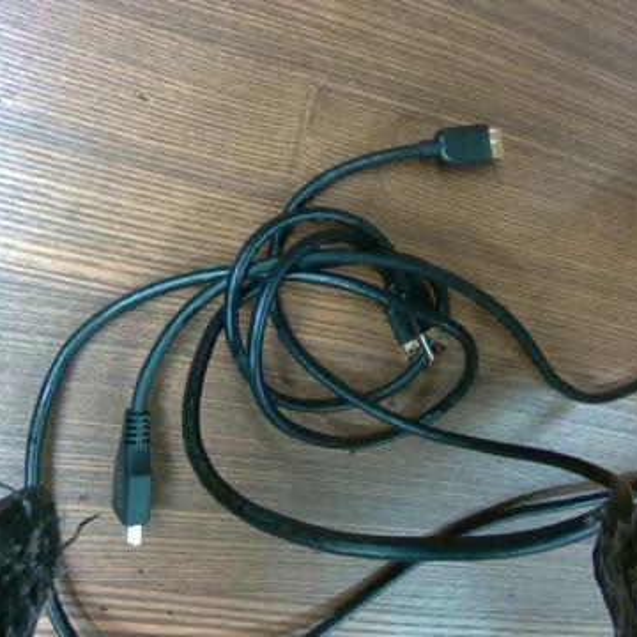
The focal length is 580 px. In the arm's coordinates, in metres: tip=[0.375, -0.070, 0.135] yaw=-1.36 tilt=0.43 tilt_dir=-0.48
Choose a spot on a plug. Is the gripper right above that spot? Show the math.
Plug: pixel (131, 503)
Going straight down, the gripper lands at: (235, 364)
Offset right in the image ≈ -0.041 m
Offset up in the image ≈ -0.055 m
Image right, in the arm's axes = (cos(yaw), sin(yaw)) = (cos(-1.36), sin(-1.36)) = (0.209, -0.978)
Image up, in the arm's axes = (-sin(yaw), cos(yaw)) = (0.978, 0.209)
Move = offset right × image right + offset up × image up = -0.041 × (0.209, -0.978) + (-0.055) × (0.978, 0.209) = (-0.062, 0.029) m
New position = tip + move = (0.375, -0.070) + (-0.062, 0.029) = (0.313, -0.041) m
Distance to move = √((-0.062)² + 0.029²) = 0.068 m
Lined up (within 0.02 m)? 0.068 ≥ 0.02, so no
